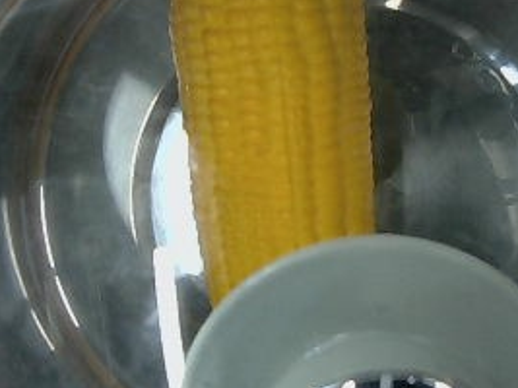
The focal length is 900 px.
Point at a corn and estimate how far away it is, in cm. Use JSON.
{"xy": [264, 8], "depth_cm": 21.4}
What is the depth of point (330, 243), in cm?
15.8
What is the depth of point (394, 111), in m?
0.288
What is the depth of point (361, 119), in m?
0.231
